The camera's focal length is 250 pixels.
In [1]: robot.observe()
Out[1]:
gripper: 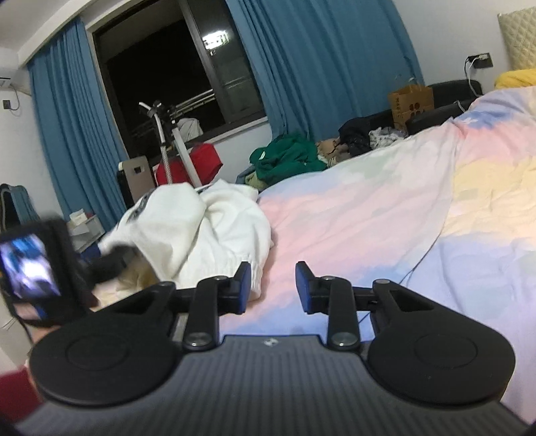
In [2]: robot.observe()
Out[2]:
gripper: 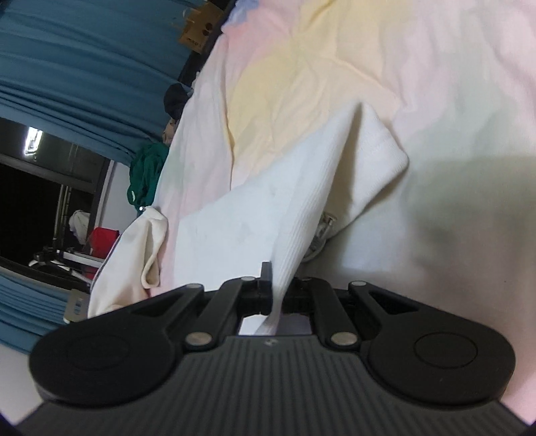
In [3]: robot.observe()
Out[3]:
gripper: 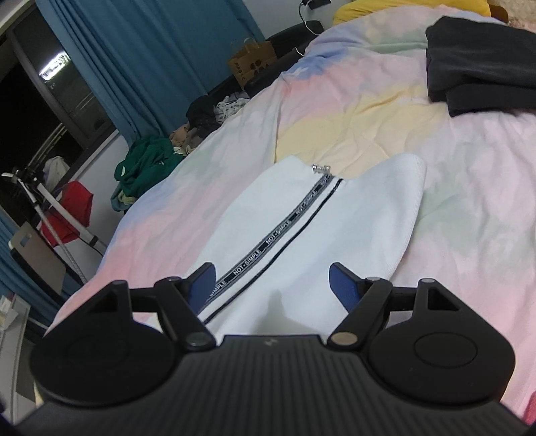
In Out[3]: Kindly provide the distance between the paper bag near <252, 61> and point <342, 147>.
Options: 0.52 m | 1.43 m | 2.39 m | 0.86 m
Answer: 1.43 m
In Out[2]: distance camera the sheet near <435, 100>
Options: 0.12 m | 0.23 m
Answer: 0.12 m
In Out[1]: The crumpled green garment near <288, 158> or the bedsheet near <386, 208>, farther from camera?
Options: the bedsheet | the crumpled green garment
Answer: the crumpled green garment
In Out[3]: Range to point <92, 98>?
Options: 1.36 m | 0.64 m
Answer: 1.36 m
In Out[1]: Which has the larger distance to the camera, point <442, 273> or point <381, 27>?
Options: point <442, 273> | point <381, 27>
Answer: point <381, 27>
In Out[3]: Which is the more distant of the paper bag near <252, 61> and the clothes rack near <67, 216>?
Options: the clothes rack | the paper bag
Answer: the paper bag
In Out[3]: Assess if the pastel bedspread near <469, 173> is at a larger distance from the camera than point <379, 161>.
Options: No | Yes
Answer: No
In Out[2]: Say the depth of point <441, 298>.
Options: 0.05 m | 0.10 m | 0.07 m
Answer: 0.10 m
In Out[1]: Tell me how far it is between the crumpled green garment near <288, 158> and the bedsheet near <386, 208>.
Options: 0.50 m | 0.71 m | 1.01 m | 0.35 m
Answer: 1.01 m
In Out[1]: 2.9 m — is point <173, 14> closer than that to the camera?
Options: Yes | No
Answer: Yes
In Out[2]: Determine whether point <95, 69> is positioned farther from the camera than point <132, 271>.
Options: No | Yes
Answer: Yes
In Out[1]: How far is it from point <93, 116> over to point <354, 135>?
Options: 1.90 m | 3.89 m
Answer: 1.90 m
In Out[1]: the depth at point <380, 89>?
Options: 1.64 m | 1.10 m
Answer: 1.64 m
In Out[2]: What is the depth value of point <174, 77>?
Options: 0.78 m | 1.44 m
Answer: 1.44 m
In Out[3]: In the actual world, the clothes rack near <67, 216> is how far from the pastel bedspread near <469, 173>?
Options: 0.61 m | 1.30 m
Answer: 1.30 m
